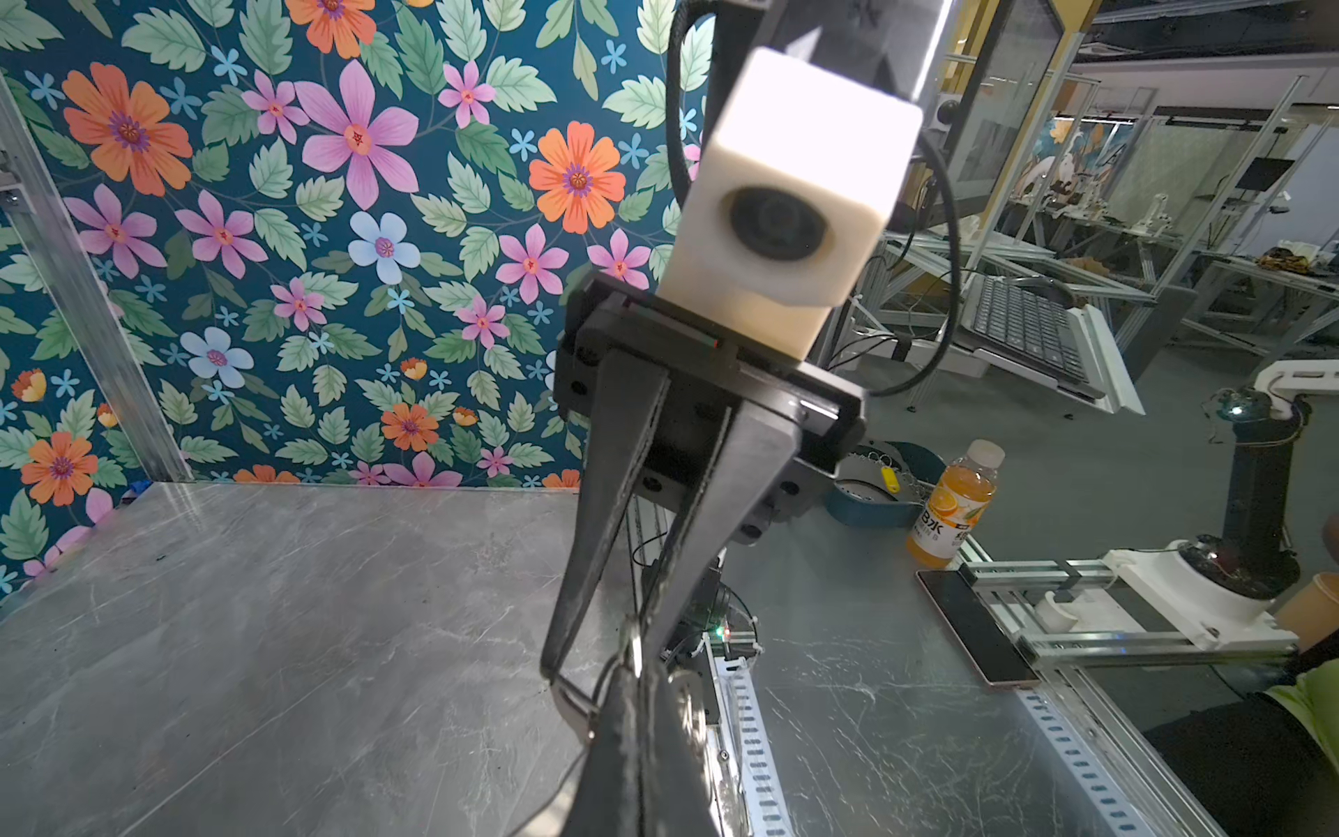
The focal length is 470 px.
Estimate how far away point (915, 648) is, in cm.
61.4
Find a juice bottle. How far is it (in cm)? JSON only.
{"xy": [959, 498], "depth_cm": 66.8}
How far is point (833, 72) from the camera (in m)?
0.076
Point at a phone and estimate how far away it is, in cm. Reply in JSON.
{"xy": [997, 660], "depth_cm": 61.0}
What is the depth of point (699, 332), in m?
0.147
